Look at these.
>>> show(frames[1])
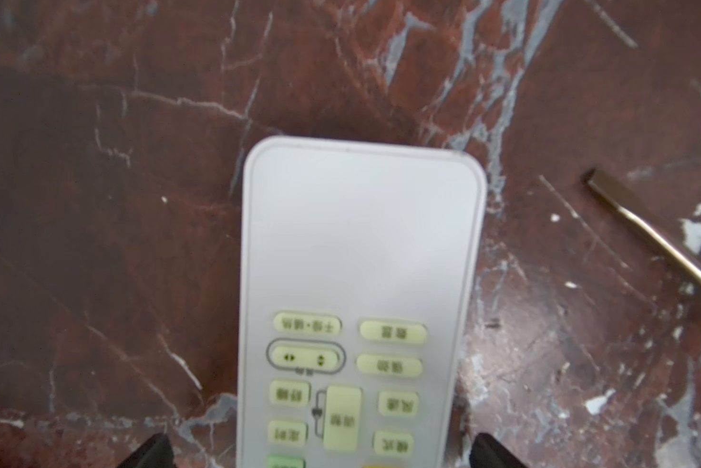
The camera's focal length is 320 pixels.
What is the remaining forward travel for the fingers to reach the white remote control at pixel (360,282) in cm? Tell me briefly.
0.7 centimetres.
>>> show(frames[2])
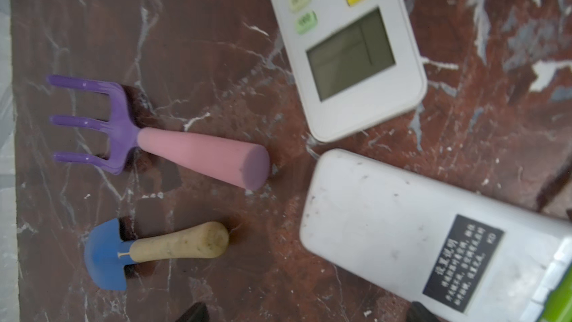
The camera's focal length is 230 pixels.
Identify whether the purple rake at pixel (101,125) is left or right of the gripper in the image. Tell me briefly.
Easy: left.
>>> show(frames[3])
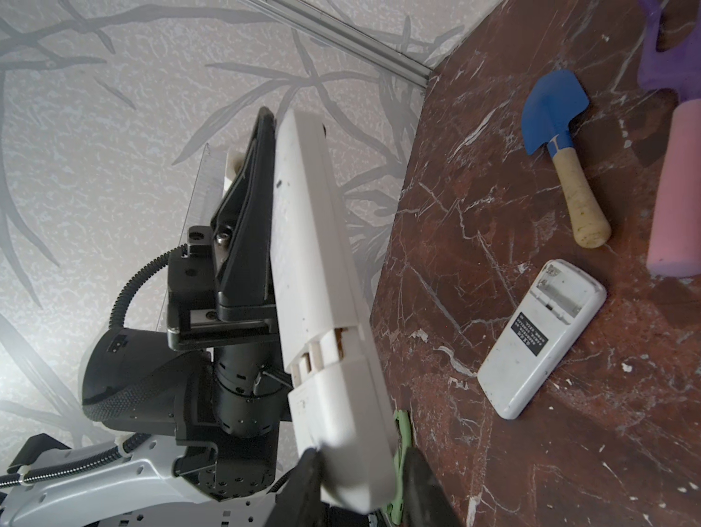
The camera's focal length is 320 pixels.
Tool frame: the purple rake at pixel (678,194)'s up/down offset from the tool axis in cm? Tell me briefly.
Should be 4.7 centimetres up.
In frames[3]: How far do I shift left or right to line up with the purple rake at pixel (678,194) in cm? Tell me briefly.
About 19.6 centimetres to the right, I think.
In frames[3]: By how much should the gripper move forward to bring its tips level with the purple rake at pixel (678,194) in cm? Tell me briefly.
Around 12.8 centimetres to go.
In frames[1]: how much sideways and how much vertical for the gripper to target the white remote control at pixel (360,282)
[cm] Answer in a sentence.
Slide 1.0 centimetres to the right and 5.0 centimetres up.
